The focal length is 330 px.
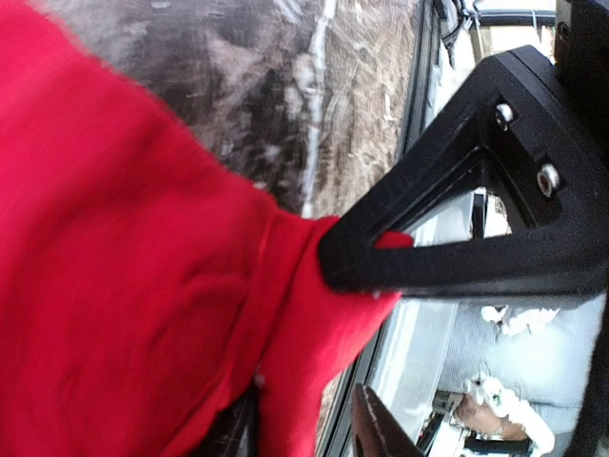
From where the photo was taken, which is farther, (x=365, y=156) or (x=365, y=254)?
(x=365, y=156)

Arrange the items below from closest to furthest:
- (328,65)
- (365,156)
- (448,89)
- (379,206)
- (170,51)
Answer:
(170,51)
(379,206)
(328,65)
(365,156)
(448,89)

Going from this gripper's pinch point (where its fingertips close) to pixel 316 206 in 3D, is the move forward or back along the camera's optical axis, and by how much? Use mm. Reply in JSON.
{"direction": "forward", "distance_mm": 28}

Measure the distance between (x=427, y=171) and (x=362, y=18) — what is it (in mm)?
107

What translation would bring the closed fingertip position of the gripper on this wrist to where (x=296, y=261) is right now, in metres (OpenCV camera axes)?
(-0.002, -0.043, 0.004)

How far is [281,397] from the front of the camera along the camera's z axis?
8.3 centimetres

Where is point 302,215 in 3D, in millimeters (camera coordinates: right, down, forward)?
(2, -5, 111)

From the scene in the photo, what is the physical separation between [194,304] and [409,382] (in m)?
0.300

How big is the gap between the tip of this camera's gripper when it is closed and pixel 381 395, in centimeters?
15.3

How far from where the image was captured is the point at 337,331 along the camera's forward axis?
0.278 feet

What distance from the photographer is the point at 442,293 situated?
0.070 metres

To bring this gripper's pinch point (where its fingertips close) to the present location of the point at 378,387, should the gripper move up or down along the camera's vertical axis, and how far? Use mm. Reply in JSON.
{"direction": "down", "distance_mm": 58}

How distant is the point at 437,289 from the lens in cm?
6.9

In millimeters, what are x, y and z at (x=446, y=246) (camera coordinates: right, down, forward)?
(34, 4, 68)

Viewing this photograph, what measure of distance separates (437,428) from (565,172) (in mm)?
825

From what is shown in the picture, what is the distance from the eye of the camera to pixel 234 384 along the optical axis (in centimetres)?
8.1

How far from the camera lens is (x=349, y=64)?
0.129 m

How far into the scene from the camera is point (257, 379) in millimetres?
87

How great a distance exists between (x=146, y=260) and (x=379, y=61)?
154mm

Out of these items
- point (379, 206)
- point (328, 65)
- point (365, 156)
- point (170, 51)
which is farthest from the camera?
point (365, 156)

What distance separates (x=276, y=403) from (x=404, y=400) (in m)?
0.280

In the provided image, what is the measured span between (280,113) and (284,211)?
1.19 inches

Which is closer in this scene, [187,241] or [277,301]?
[187,241]

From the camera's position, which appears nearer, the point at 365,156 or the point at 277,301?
the point at 277,301

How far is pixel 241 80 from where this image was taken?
81 millimetres

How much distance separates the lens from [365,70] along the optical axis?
0.469ft

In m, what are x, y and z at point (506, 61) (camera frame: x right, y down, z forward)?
(0.057, -0.046, 0.068)
